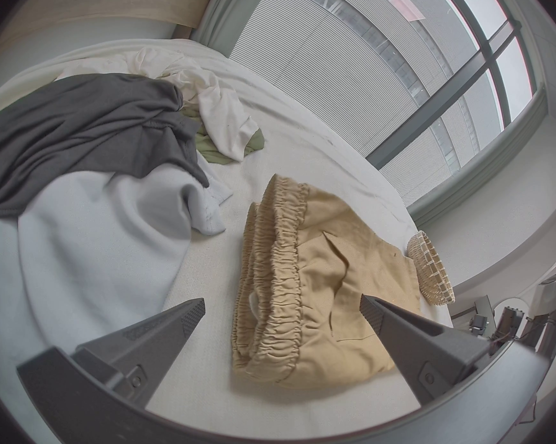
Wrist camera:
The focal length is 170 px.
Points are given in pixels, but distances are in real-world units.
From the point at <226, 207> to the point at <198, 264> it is 7.1 cm.
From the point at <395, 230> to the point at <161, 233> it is 64.7 cm.
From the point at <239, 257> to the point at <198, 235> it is 4.4 cm.
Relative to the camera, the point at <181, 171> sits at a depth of 11.6 cm.
